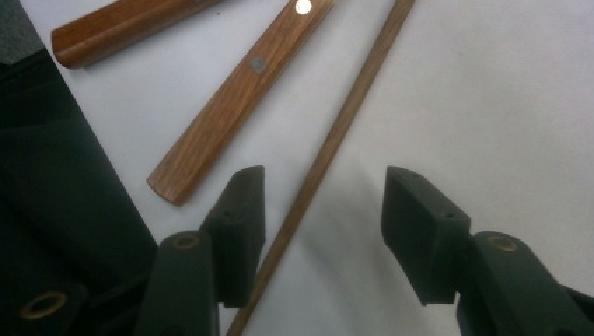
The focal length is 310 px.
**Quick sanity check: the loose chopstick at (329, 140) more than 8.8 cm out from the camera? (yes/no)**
Yes.

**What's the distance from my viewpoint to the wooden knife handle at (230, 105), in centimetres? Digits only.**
11.2

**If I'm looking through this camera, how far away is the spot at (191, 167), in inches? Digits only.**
4.5

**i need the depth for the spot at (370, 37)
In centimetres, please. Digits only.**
12.2

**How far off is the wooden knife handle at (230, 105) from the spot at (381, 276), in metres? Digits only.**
0.087

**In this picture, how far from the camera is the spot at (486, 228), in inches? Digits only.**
4.6

